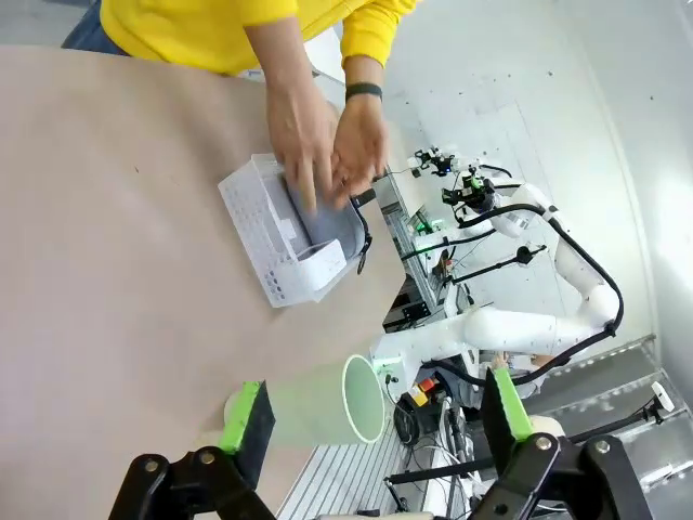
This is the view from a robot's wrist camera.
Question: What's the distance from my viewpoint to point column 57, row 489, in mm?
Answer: 206 millimeters

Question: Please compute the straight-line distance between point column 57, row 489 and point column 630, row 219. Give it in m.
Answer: 4.002 meters

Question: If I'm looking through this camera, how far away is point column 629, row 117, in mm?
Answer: 2493 millimeters

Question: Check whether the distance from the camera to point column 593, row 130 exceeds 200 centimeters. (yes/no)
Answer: yes

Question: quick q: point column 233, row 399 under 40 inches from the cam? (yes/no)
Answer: yes

